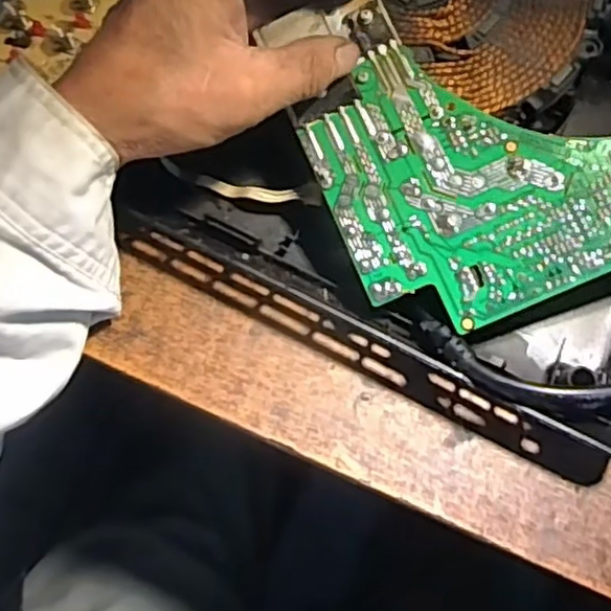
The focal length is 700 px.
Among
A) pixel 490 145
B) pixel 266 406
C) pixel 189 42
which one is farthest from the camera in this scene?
pixel 266 406

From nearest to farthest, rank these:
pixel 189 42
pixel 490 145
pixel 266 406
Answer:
pixel 189 42, pixel 490 145, pixel 266 406

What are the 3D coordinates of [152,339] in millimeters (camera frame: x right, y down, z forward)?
(-72, 14, 333)

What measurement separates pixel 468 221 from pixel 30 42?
240mm

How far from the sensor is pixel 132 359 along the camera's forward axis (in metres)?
0.33

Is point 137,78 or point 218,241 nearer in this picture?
point 137,78

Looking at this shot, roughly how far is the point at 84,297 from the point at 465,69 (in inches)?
8.22

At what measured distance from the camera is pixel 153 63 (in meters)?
0.26

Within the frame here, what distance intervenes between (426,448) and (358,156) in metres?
0.13

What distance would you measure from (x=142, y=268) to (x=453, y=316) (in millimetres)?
150

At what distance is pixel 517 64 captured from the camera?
33.0 centimetres

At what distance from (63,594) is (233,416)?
331 mm

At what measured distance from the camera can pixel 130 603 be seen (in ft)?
1.80

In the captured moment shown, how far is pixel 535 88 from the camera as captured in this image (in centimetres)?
32.6

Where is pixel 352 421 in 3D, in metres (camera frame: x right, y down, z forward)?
(0.021, 0.050, 0.326)

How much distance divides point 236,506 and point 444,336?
36.7cm

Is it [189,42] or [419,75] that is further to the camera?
[419,75]

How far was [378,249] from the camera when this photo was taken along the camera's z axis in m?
0.30

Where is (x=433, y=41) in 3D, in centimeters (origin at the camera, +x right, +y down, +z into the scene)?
(6.4, -13.4, 33.6)

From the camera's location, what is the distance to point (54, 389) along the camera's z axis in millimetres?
305

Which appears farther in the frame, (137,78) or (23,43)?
(23,43)

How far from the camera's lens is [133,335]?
0.33m

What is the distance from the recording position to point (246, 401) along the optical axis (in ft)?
1.07
